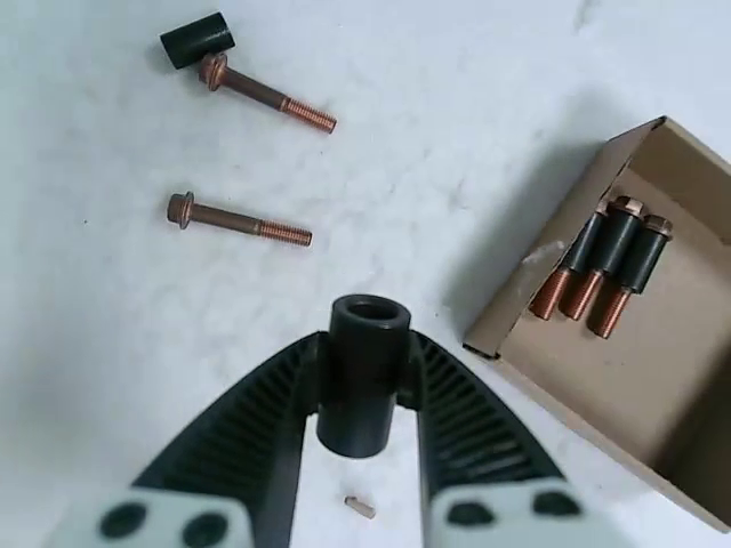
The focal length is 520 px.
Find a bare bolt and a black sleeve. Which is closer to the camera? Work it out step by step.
Bare bolt: pixel (238, 219), depth: about 26.5 cm
Black sleeve: pixel (363, 388), depth: about 12.4 cm
Compare the depths: 12.4 < 26.5
Closer: black sleeve
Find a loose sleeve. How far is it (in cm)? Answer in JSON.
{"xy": [197, 42], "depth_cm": 25.6}
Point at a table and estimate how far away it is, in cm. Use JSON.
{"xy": [103, 344], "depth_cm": 26.7}
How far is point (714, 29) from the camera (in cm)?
30.1
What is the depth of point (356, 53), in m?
0.28
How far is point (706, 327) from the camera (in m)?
0.30
